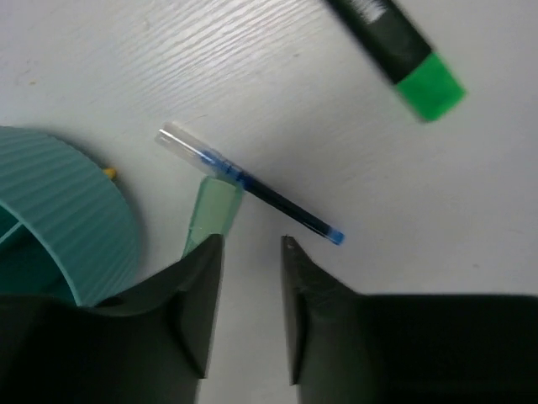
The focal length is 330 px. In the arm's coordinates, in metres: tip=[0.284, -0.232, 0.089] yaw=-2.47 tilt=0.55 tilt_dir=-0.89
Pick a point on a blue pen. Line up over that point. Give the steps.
Blue pen: pixel (172, 136)
Going straight down, the gripper lands at: (256, 193)
Offset right in the picture ≈ -0.053 m
Offset up in the picture ≈ 0.037 m
Picture right, in the arm's axes = (cos(yaw), sin(yaw)) = (cos(-2.47), sin(-2.47)) = (-0.783, -0.622)
Picture up, in the arm's axes = (-sin(yaw), cos(yaw)) = (0.622, -0.783)
Move = offset right × picture right + offset up × picture up = -0.053 × (-0.783, -0.622) + 0.037 × (0.622, -0.783) = (0.065, 0.004) m
Target = tip + move = (0.284, -0.232) + (0.065, 0.004) = (0.349, -0.228) m
Length of the move = √(0.065² + 0.004²) = 0.065 m
Lined up already (within 0.02 m)? 0.065 ≥ 0.02, so no
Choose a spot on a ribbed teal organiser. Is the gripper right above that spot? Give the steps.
Ribbed teal organiser: pixel (70, 243)
Going straight down, the gripper lands at: (256, 193)
Offset right in the picture ≈ -0.078 m
Offset up in the picture ≈ 0.002 m
Picture right, in the arm's axes = (cos(yaw), sin(yaw)) = (cos(-2.47), sin(-2.47)) = (-0.783, -0.622)
Picture up, in the arm's axes = (-sin(yaw), cos(yaw)) = (0.622, -0.783)
Move = offset right × picture right + offset up × picture up = -0.078 × (-0.783, -0.622) + 0.002 × (0.622, -0.783) = (0.062, 0.047) m
Target = tip + move = (0.284, -0.232) + (0.062, 0.047) = (0.346, -0.185) m
Length of the move = √(0.062² + 0.047²) = 0.078 m
Lined up (within 0.02 m)? 0.078 ≥ 0.02, so no
